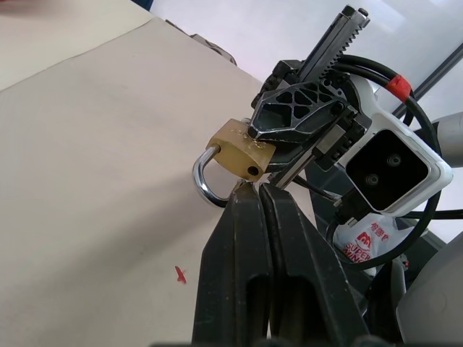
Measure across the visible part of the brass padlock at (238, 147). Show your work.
Real size ≈ 2.8 cm
Endpoints: (217, 131), (265, 169)
Size in the image = √((265 - 217)² + (169 - 131)²) = 61 px
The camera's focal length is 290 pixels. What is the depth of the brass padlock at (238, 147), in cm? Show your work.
Distance = focal length · real size / size in the image = 290 · 2.8 / 61 = 13.3 cm
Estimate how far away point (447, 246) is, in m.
0.30
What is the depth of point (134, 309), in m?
0.19
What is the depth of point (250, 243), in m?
0.06
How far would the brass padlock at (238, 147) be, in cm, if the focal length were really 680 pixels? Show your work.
Distance = focal length · real size / size in the image = 680 · 2.8 / 61 = 31.2 cm
